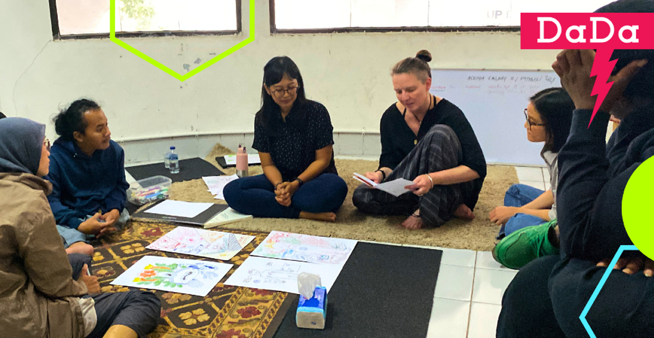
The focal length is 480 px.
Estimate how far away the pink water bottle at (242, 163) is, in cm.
311.5
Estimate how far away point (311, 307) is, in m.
1.456
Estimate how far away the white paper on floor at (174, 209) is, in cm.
248.2
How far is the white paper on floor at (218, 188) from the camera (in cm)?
296.7
